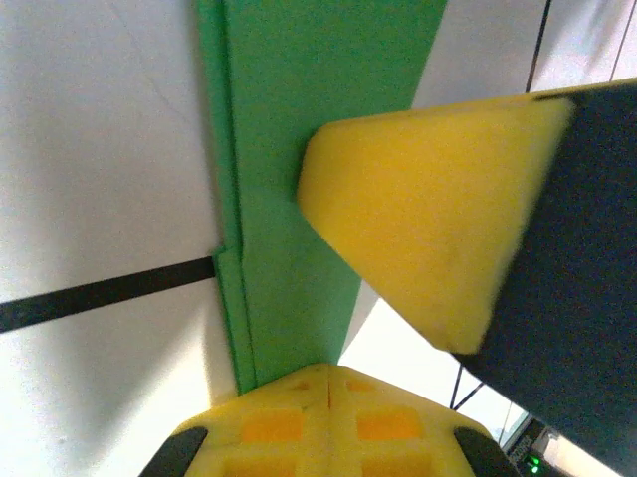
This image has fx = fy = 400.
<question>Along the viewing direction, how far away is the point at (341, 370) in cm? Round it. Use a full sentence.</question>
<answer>The camera's distance to the point at (341, 370) comes out to 9 cm.</answer>
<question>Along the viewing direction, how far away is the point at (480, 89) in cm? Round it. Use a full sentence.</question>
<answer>The camera's distance to the point at (480, 89) comes out to 11 cm.</answer>
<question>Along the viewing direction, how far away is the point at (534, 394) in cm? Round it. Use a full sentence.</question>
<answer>The camera's distance to the point at (534, 394) comes out to 5 cm.</answer>
